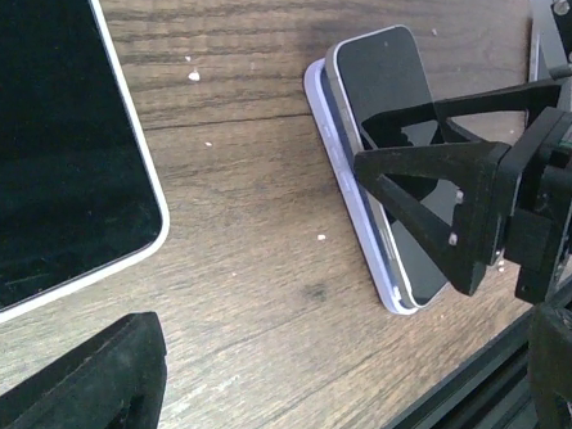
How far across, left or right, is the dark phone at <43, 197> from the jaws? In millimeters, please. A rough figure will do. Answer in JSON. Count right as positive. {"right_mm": -100}
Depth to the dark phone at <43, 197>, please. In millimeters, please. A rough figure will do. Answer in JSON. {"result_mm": 164}
